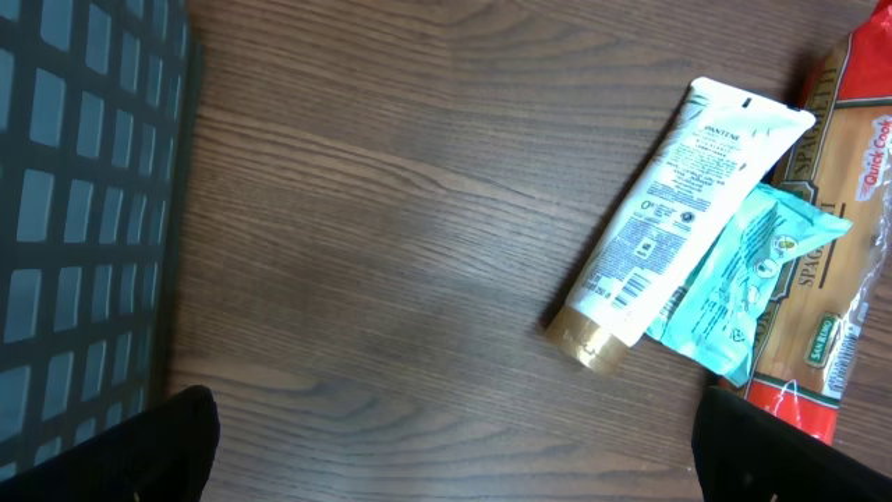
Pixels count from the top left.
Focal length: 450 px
<question>Tell me whether the jaws would still fall short of the teal packet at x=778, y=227 once pushed 30 cm along their axis. (Y/N)</question>
<answer>N.</answer>
<question>How far above or below the gripper's pointing line is the tube at x=735, y=131 in the wrist camera image?</question>
<answer>Up by 1.5 cm.</answer>
<question>Is the gripper going to be short of the small barcode at x=636, y=283 even after moving 32 cm in the direction it points? (Y/N)</question>
<answer>N.</answer>
<question>Would lining up on the tube at x=735, y=131 mean heading right? (Y/N)</question>
<answer>Y.</answer>
<question>Could you work out how far sideways the hand has to go to line up with the small barcode at x=636, y=283?</question>
<answer>Right by 11.4 cm.</answer>
<question>Tell me whether the teal packet sits left of the fingers. (Y/N)</question>
<answer>N.</answer>
